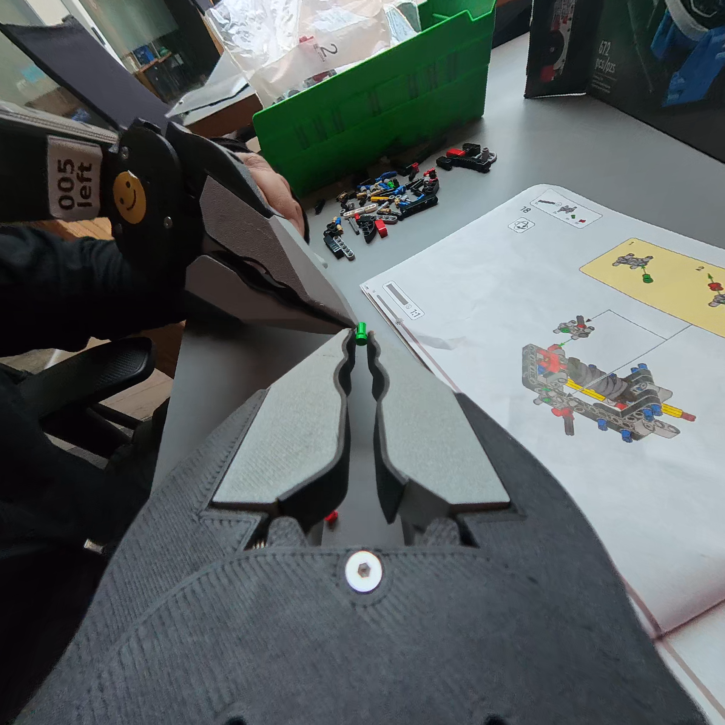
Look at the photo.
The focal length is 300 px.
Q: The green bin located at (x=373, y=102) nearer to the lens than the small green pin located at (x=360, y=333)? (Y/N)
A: N.
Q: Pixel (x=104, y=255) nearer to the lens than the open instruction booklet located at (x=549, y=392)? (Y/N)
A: N.
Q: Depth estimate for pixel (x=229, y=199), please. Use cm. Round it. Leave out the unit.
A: 15
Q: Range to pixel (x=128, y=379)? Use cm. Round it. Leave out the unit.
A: 34
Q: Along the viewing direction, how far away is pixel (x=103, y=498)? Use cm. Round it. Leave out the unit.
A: 29
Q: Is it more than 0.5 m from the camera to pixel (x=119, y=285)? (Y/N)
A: N.
